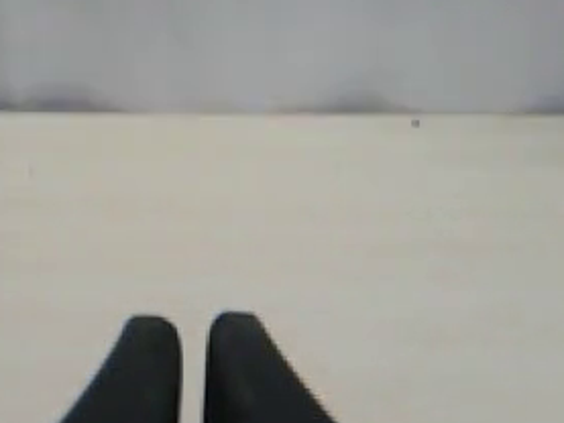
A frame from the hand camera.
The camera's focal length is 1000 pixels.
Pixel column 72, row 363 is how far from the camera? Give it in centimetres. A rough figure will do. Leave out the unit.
49
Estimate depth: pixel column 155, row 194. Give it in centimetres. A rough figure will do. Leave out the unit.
63
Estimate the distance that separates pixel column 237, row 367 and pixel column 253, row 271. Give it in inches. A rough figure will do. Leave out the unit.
18
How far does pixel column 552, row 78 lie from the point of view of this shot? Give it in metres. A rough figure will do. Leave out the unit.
0.74
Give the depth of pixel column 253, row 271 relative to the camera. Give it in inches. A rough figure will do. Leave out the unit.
22
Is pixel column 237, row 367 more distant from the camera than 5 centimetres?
Yes.
